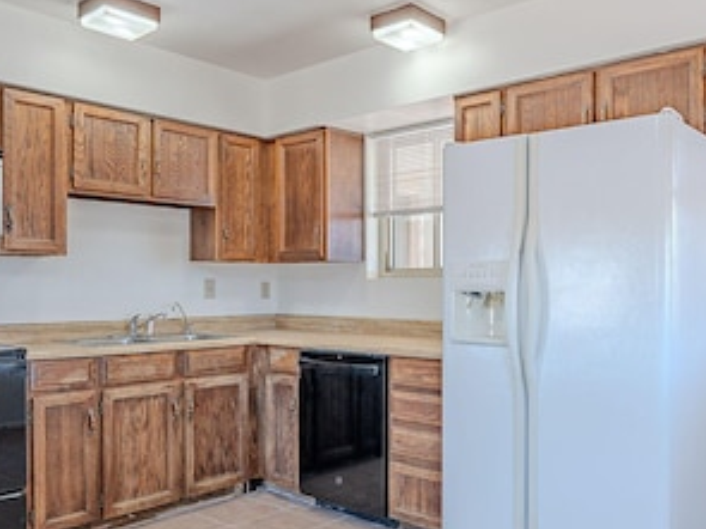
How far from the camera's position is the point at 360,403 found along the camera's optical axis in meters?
3.52

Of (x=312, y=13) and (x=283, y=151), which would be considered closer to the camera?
(x=312, y=13)

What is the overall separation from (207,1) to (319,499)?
252 centimetres

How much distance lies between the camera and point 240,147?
14.8 feet

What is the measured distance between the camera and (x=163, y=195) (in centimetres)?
413

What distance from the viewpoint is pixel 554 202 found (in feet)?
8.28

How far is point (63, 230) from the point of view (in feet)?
12.2

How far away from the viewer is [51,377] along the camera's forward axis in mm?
3367

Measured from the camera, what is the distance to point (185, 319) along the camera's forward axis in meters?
4.51

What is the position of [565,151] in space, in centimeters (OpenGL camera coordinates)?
(77, 40, -249)

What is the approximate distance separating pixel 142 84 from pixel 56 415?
1797mm

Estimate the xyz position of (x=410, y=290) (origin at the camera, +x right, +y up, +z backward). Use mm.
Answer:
(355, -160, -4171)

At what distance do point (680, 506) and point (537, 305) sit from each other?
2.77ft

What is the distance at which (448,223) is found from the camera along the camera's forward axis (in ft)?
9.53

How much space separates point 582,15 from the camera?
2.97 meters

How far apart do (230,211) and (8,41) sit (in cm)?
144

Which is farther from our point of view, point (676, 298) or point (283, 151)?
point (283, 151)

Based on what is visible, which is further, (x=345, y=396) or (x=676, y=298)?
(x=345, y=396)

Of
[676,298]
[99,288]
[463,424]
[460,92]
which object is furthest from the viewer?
[99,288]

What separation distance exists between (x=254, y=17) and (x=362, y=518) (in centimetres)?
254

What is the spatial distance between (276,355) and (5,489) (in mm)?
1409

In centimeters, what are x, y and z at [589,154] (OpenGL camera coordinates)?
(84, 38, -242)

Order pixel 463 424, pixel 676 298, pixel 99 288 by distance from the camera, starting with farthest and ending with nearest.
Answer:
pixel 99 288 > pixel 463 424 > pixel 676 298
